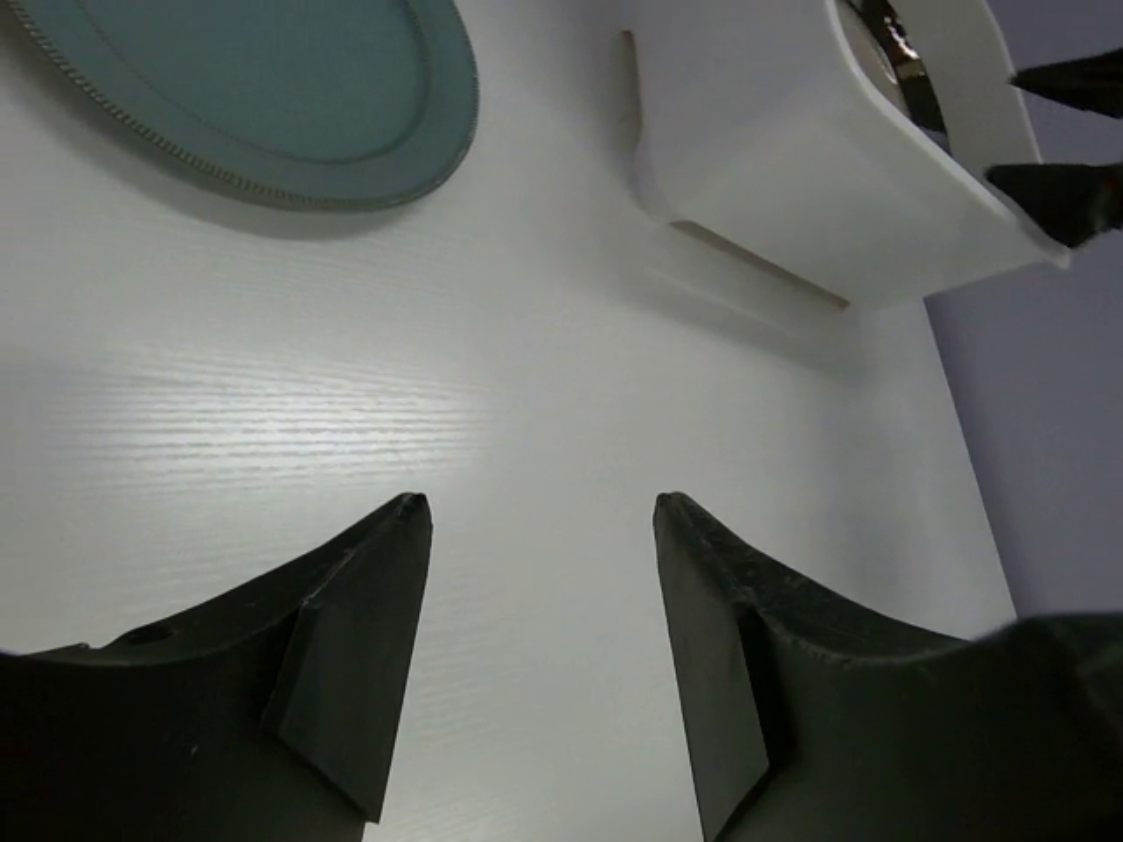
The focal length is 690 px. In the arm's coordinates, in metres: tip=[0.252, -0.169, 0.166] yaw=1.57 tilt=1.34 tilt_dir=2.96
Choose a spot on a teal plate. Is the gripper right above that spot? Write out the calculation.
Teal plate: pixel (302, 104)
Where the gripper would land: (300, 598)
Error right in the image ~ -0.037 m
Error up in the image ~ 0.220 m
Image right, in the arm's axes = (cos(yaw), sin(yaw)) = (cos(1.57), sin(1.57)) = (0.001, 1.000)
Image up, in the arm's axes = (-sin(yaw), cos(yaw)) = (-1.000, 0.001)
Move = error right * image right + error up * image up = -0.037 * (0.001, 1.000) + 0.220 * (-1.000, 0.001) = (-0.220, -0.037) m
Target = tip + move = (0.252, -0.169) + (-0.220, -0.037) = (0.032, -0.206) m
Length of the move = sqrt((-0.220)**2 + (-0.037)**2) = 0.223 m
Lined up (within 0.02 m)? 0.223 >= 0.02, so no
